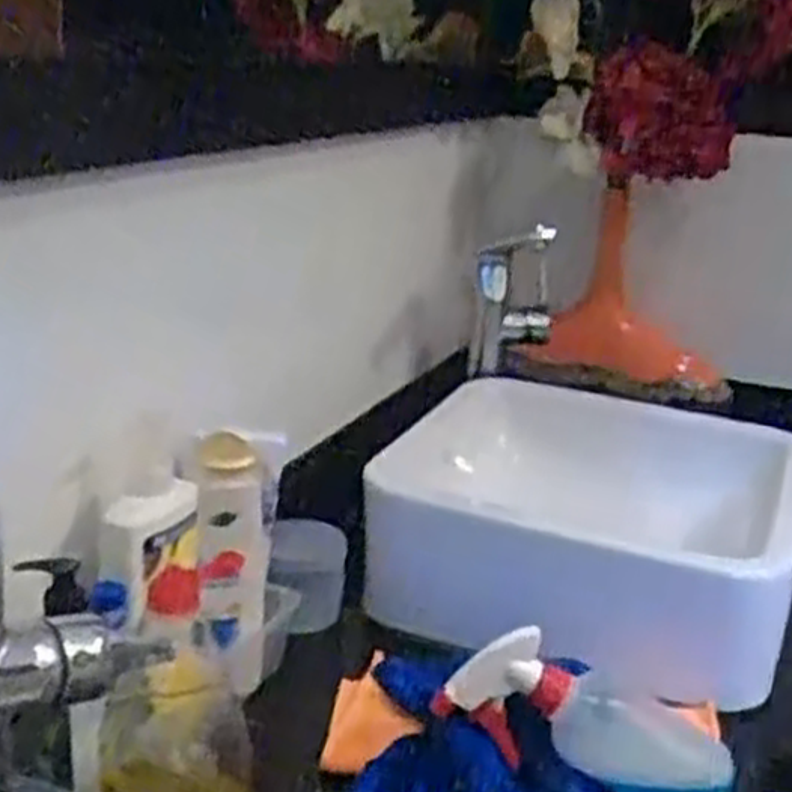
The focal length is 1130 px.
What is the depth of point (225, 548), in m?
0.87
